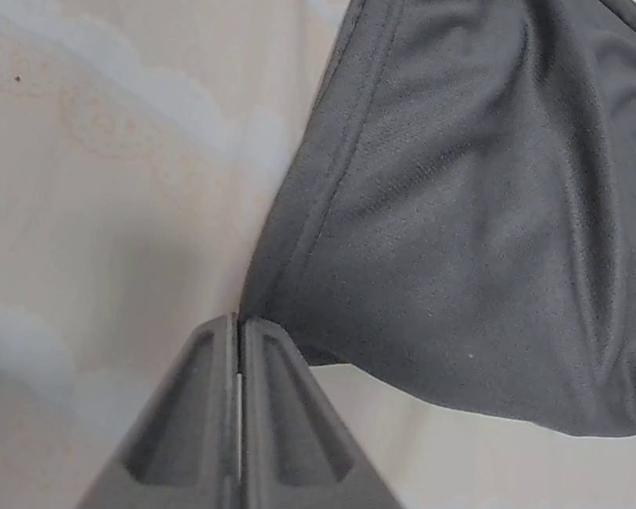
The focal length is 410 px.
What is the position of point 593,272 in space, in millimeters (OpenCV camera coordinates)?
(110, 14, 157)

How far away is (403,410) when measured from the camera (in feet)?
0.409

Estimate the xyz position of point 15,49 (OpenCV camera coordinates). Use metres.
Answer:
(-0.083, -0.052, 0.082)

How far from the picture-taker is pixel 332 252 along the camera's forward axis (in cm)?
11.3

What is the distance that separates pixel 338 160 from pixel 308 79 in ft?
0.109

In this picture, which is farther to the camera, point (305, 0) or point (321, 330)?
point (305, 0)

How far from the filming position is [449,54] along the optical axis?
0.145 meters

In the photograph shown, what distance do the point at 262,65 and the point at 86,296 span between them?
8.5cm

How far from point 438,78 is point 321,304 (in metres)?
0.091

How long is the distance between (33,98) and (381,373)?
0.121 metres

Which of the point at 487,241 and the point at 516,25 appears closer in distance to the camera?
the point at 487,241

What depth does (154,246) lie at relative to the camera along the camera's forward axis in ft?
0.321

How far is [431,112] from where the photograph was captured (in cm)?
13.4

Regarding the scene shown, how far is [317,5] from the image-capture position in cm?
13.4

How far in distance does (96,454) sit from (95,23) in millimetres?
116

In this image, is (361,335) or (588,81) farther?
(588,81)

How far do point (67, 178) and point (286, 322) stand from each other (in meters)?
0.066

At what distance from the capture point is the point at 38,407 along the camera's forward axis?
0.269ft

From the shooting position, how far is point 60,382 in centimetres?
8.5

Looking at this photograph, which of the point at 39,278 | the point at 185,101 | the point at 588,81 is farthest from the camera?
the point at 588,81

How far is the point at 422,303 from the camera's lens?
4.85 inches

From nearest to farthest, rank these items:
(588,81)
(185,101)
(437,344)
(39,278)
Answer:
1. (39,278)
2. (185,101)
3. (437,344)
4. (588,81)

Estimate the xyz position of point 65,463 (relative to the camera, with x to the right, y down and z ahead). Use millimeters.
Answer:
(-54, 52, 83)
